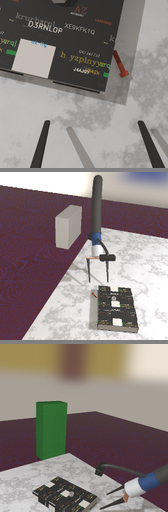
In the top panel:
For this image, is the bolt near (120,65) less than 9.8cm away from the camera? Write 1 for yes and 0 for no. 0
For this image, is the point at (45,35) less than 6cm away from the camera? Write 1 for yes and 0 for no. 0
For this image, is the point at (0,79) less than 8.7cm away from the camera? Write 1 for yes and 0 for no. 0
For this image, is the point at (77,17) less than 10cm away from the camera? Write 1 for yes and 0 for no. 0
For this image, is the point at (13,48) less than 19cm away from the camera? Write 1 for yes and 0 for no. 1
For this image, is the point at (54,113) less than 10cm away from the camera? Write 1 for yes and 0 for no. 0
